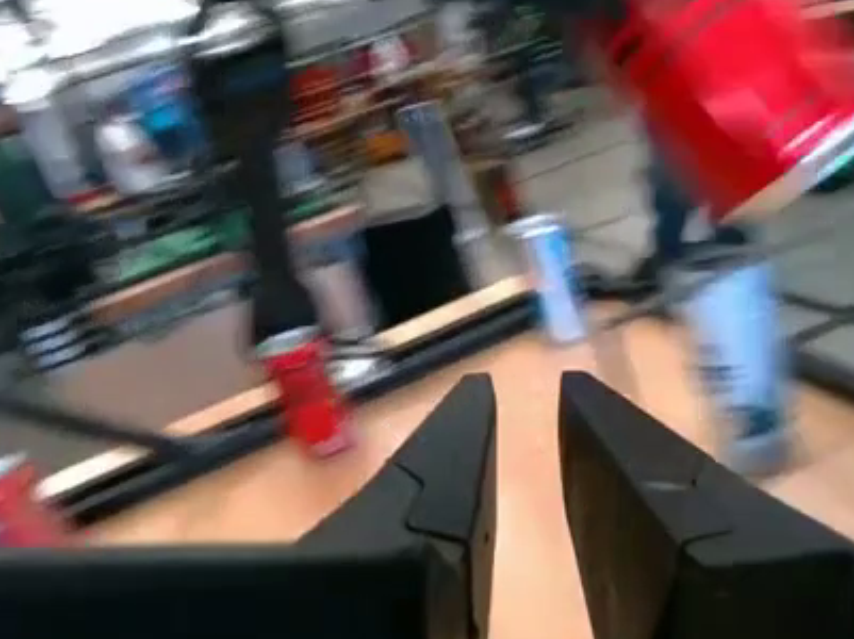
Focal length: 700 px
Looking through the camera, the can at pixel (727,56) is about 22.2 cm away.
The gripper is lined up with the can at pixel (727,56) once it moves 7.4 cm to the right and 5.1 cm up.
